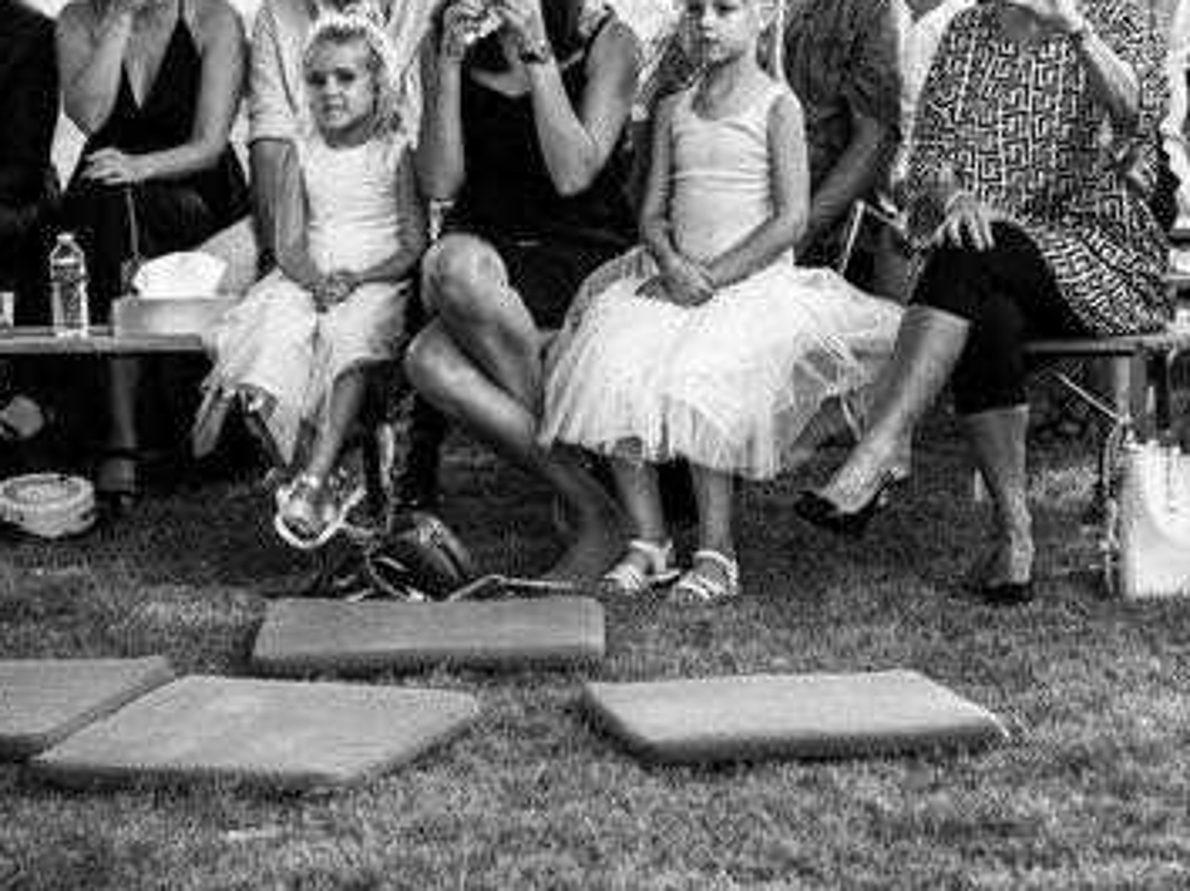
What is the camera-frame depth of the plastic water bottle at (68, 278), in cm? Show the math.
Edges: (66, 232), (70, 336)
Real span across the view ≈ 23.3 cm
Apparent span = √((70 - 66)² + (336 - 232)²) = 104 px
Focal length ≈ 3130 px
Distance from the camera = focal length · real span / apparent span = 3130 · 23.3 / 104 = 701.2 cm
